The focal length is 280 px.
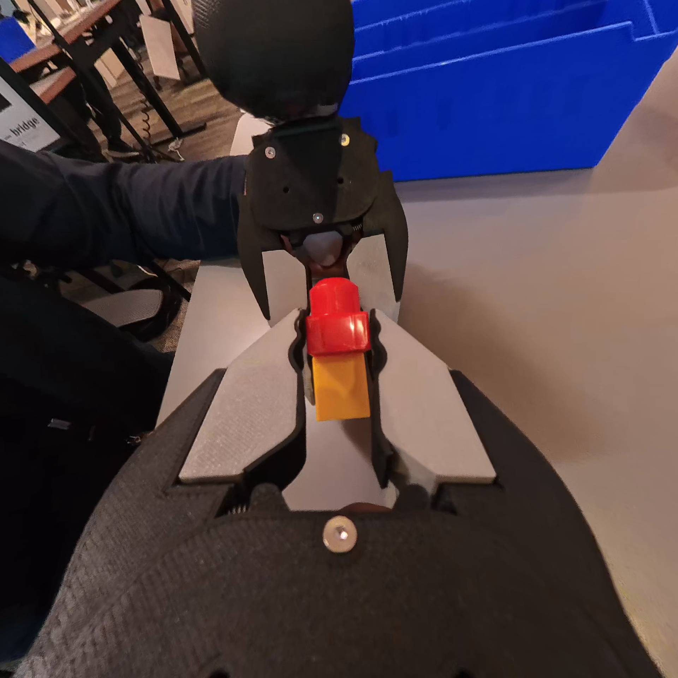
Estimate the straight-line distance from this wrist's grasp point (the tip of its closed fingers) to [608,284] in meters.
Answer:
0.21

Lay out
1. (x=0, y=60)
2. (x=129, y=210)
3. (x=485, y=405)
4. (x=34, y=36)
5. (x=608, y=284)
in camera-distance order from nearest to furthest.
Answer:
(x=485, y=405) → (x=608, y=284) → (x=129, y=210) → (x=0, y=60) → (x=34, y=36)

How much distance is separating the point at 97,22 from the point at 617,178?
2.74 m

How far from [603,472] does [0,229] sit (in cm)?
52.6

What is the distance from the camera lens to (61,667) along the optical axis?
38mm

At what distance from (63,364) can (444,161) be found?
0.44 metres

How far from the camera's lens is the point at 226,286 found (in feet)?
1.04

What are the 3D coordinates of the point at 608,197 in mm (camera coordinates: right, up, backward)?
(230, 121, -242)

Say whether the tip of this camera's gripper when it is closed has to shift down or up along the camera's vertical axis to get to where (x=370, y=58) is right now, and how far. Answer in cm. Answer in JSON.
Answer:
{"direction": "up", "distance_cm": 35.7}

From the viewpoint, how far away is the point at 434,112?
0.25m

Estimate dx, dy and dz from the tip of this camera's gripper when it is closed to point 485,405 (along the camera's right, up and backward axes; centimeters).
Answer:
(4.2, -3.3, 7.2)

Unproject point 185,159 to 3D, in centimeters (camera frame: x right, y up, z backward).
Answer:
(-126.2, 148.0, -234.5)

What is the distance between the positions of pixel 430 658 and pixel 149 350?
522 millimetres

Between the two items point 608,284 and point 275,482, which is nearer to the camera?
point 275,482

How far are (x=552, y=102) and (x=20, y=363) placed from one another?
0.50 meters

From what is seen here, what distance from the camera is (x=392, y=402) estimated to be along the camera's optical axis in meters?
0.08

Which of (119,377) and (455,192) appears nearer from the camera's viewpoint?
(455,192)

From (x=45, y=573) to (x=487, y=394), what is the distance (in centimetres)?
41.4

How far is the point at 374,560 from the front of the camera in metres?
0.05

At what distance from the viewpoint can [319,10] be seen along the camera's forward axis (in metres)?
0.07

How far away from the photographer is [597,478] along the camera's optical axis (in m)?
0.16

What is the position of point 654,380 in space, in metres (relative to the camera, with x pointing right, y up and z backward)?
(0.192, -0.025, -0.173)

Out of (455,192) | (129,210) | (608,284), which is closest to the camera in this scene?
(608,284)

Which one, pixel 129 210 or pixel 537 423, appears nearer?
pixel 537 423

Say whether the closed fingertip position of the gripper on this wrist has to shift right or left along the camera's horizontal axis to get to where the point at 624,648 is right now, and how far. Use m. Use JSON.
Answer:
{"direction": "right", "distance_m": 0.042}

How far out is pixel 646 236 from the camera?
21.7 cm

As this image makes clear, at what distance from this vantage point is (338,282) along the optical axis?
0.15 m
